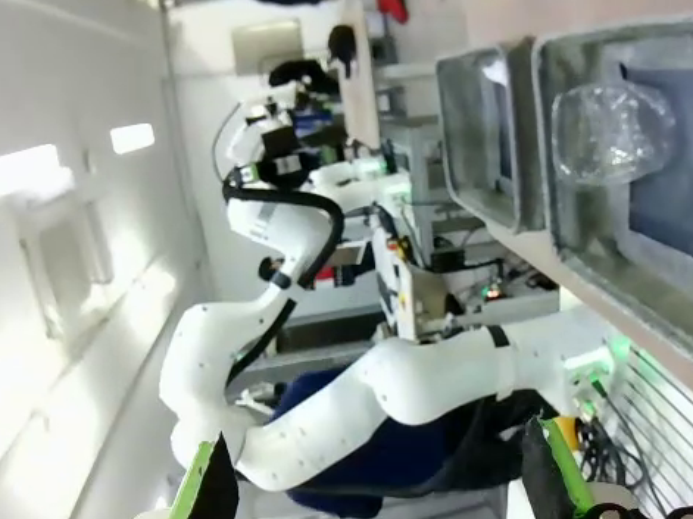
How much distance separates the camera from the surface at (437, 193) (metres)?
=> approx. 2.14 metres
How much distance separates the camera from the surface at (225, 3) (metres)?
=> approx. 5.45 metres
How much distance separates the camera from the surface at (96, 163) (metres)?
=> approx. 3.38 metres
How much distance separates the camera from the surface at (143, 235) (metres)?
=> approx. 4.07 metres
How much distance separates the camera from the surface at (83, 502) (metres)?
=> approx. 2.29 metres
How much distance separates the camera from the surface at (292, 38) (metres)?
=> approx. 5.53 metres
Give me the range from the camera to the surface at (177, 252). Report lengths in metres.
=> approx. 4.86 metres
